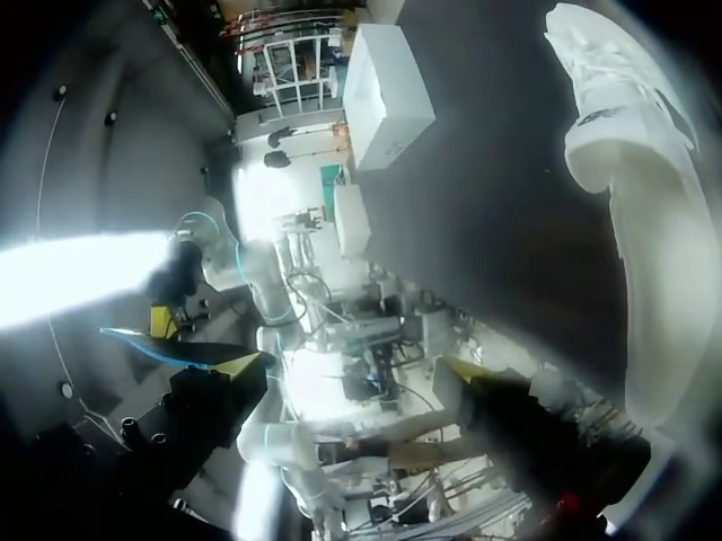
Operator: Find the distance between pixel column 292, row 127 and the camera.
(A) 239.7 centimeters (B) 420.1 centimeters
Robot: (B)
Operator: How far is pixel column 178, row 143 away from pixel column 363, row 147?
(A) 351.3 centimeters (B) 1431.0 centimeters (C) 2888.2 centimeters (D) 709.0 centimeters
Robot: (A)
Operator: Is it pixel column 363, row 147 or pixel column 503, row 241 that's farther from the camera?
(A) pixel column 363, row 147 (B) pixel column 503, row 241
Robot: (A)
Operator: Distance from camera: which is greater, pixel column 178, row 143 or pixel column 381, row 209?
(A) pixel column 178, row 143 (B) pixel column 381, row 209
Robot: (A)
